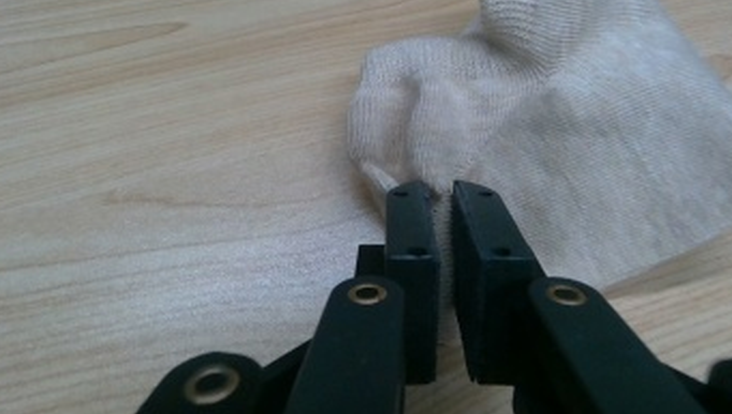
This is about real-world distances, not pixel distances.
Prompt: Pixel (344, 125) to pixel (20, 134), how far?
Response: The distance separating pixel (344, 125) and pixel (20, 134) is roughly 8.9 cm.

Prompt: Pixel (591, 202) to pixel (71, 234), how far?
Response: The distance separating pixel (591, 202) and pixel (71, 234) is roughly 12.3 cm.

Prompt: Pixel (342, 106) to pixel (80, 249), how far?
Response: The distance separating pixel (342, 106) and pixel (80, 249) is roughly 7.7 cm.

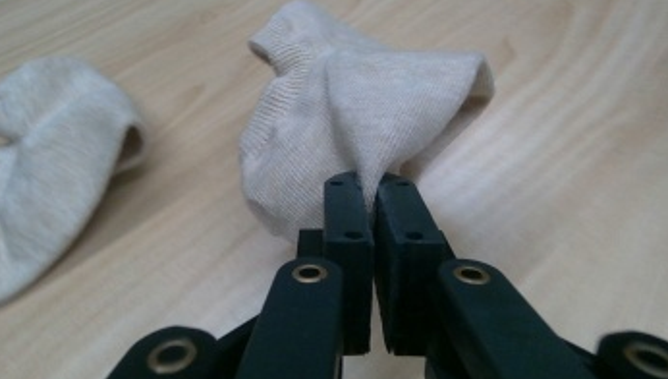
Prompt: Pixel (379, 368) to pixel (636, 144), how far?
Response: The distance separating pixel (379, 368) and pixel (636, 144) is roughly 13.8 cm.

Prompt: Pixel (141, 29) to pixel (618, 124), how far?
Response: The distance separating pixel (141, 29) and pixel (618, 124) is roughly 27.3 cm.

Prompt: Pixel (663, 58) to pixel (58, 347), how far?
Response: The distance separating pixel (663, 58) and pixel (58, 347) is roughly 28.6 cm.

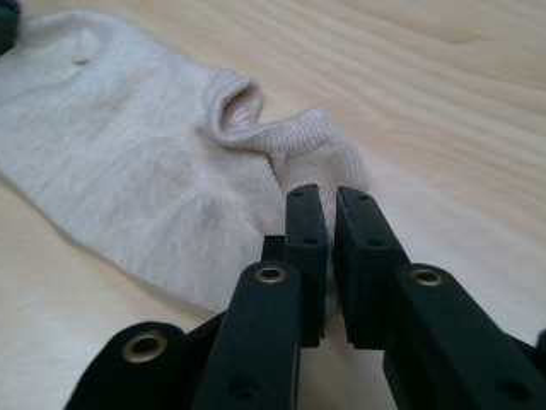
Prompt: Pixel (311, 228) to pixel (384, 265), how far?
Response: The distance separating pixel (311, 228) and pixel (384, 265) is roughly 1.8 cm.

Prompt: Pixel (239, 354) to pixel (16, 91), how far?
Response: The distance separating pixel (239, 354) and pixel (16, 91) is roughly 14.8 cm.

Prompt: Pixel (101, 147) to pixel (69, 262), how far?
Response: The distance separating pixel (101, 147) and pixel (69, 262) is roughly 3.7 cm.

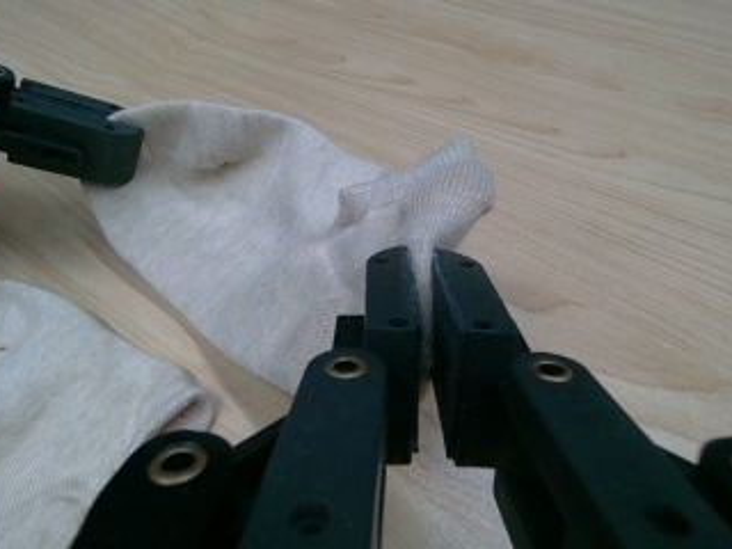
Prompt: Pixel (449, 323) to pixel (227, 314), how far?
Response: The distance separating pixel (449, 323) and pixel (227, 314) is roughly 9.9 cm.

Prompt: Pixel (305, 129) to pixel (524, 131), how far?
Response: The distance separating pixel (305, 129) and pixel (524, 131) is roughly 11.7 cm.

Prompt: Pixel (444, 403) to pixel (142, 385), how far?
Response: The distance separating pixel (444, 403) and pixel (142, 385) is roughly 11.1 cm.

